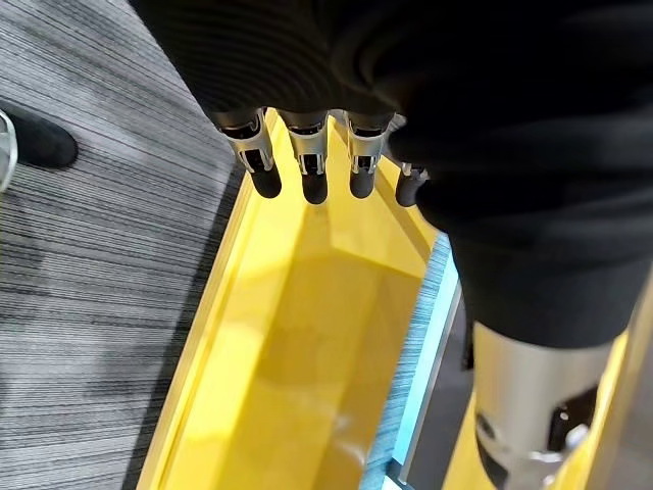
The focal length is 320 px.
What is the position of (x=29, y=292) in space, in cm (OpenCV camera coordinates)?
(-41.5, 4.0, 43.5)

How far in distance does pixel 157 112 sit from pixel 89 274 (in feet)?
0.87

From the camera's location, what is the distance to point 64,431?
0.48 m

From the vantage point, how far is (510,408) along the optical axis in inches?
2.67

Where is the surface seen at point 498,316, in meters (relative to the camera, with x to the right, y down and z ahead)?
(0.031, 0.010, 0.061)

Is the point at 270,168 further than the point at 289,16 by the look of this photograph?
Yes

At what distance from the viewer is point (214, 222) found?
572mm

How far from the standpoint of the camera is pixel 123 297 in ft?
1.65

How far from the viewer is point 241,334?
1.366 feet

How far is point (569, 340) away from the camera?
0.187ft

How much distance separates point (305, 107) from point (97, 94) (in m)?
0.53

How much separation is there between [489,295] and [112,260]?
56.0 cm

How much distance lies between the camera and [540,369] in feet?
0.20

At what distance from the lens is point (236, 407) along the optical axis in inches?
16.88

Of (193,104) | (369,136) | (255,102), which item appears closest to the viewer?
(255,102)

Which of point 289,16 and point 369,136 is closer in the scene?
point 289,16

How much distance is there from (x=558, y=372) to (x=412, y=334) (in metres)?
0.87

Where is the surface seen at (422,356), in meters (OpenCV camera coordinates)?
(0.262, 0.274, 0.937)

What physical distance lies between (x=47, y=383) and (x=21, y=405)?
41 millimetres

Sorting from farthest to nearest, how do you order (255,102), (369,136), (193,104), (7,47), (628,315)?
(193,104), (7,47), (369,136), (255,102), (628,315)

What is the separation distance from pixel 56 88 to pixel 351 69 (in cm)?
55.7

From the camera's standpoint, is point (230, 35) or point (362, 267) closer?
point (230, 35)

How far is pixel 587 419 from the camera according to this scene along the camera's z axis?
0.215ft
